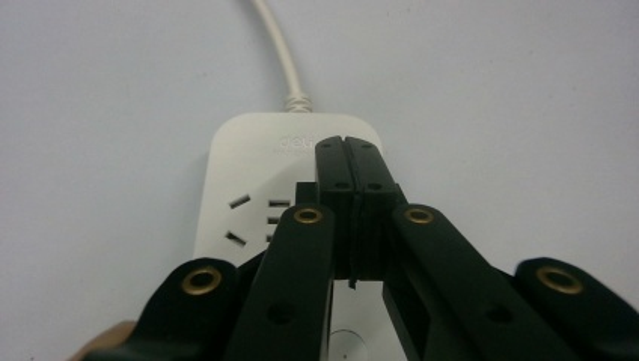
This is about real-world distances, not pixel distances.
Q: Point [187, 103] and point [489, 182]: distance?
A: Roughly 0.161 m
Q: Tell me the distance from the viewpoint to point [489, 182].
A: Roughly 0.160 m
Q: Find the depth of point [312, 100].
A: Roughly 0.179 m
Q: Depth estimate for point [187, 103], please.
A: Roughly 0.176 m
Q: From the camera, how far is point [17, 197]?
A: Roughly 0.152 m
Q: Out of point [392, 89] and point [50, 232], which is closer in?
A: Point [50, 232]
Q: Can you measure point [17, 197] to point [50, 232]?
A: Roughly 0.027 m
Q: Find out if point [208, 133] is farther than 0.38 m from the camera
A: No
